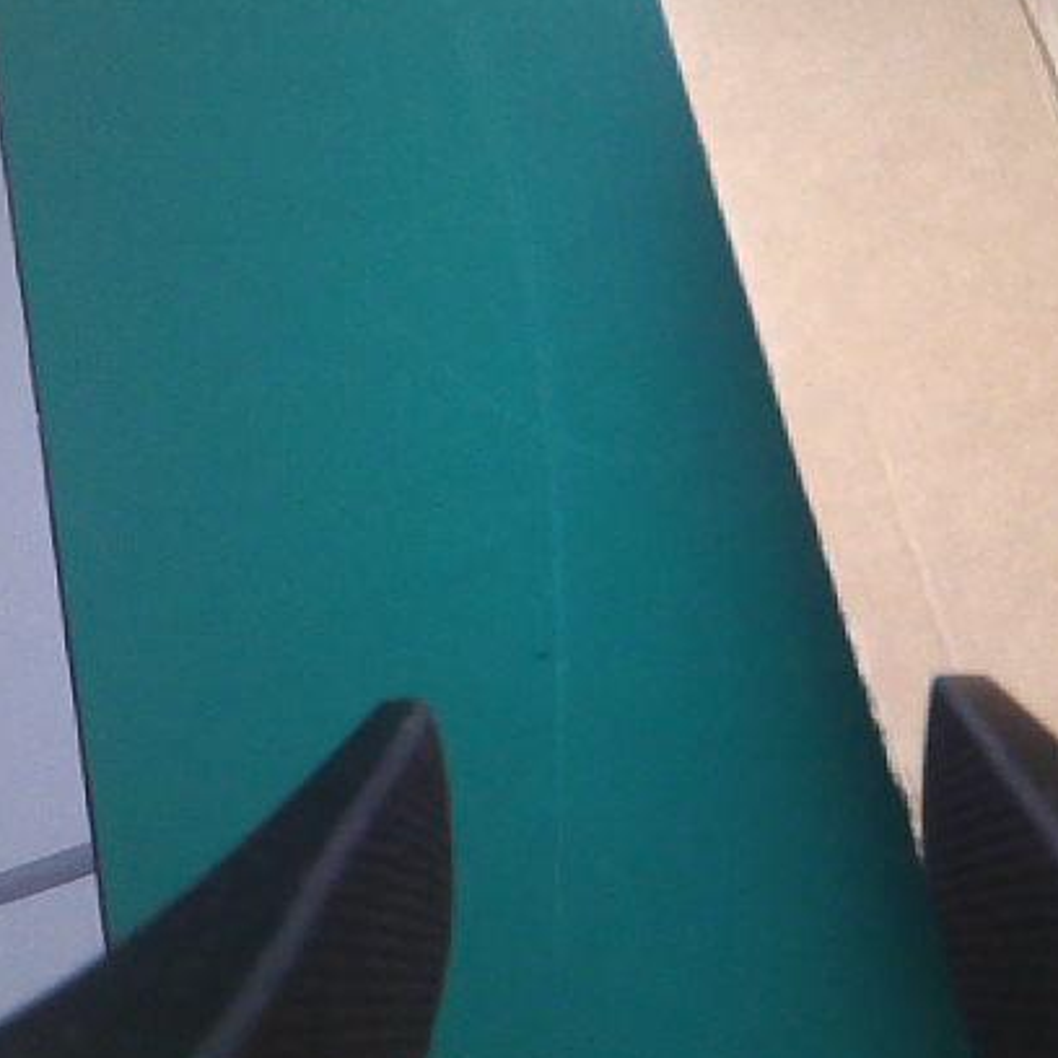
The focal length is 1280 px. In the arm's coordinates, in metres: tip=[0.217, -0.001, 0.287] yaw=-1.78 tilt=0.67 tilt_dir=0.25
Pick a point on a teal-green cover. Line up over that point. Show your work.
Teal-green cover: pixel (369, 278)
Spot straight below the gripper: (968, 749)
Gap right in the picture ≈ -0.182 m
Gap up in the picture ≈ 0.154 m
Picture right, in the arm's axes = (cos(yaw), sin(yaw)) = (cos(-1.78), sin(-1.78)) = (-0.208, -0.978)
Picture up, in the arm's axes = (-sin(yaw), cos(yaw)) = (0.978, -0.208)
Move = gap right × picture right + gap up × picture up = -0.182 × (-0.208, -0.978) + 0.154 × (0.978, -0.208) = (0.188, 0.146) m
New position = tip + move = (0.217, -0.001) + (0.188, 0.146) = (0.405, 0.145) m
Distance to move = √(0.188² + 0.146²) = 0.238 m
Lined up already (within 0.02 m)? 0.238 ≥ 0.02, so no
